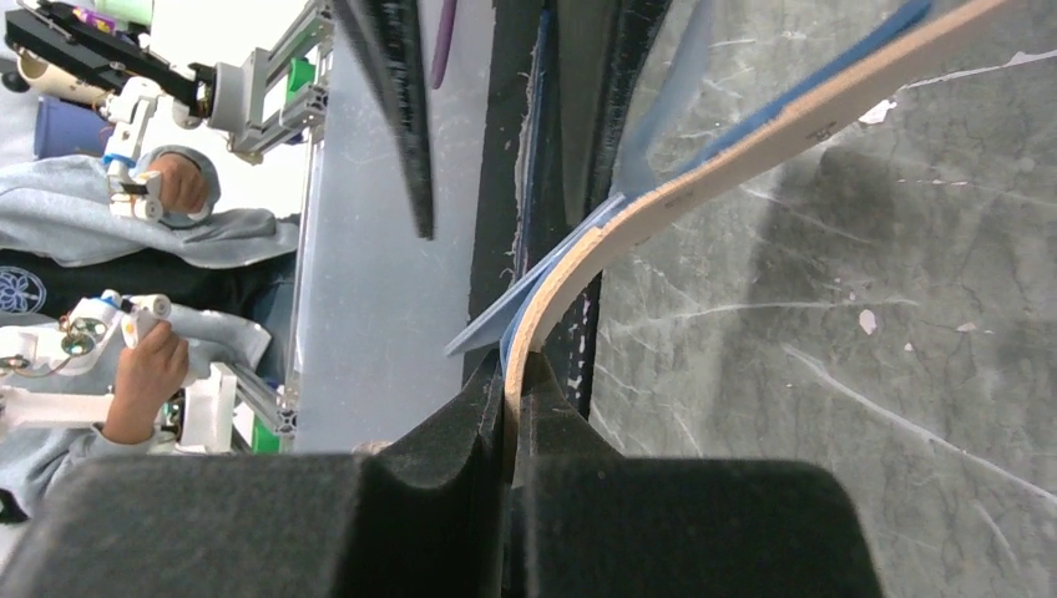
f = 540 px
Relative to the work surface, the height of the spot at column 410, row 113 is 6.4 inches.
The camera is 8.5 inches above the work surface.
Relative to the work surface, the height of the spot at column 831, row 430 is 0.0 inches.
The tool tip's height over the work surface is 4.8 inches.
